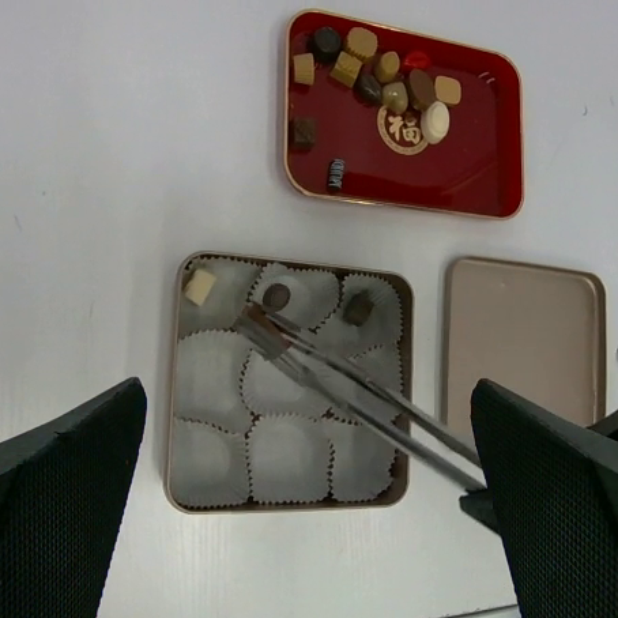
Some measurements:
**A vertical line starts at the photo's centre and slides sideways. To reach a side edge without ever crossing the paper cup at (207, 456), which way should it slide, left or right?**
right

**To crop this photo so the dark brown chocolate at (326, 41) stays in but the paper cup at (207, 456) is cut off, which side should I trim from, left or right?**
left

**Starting from the middle of the photo, should the arm slide right or left to touch the red tray at (471, 173)?**
right

**Suppose you trimmed away the right half of the picture. Would most of the red tray at (471, 173) remain?**
no

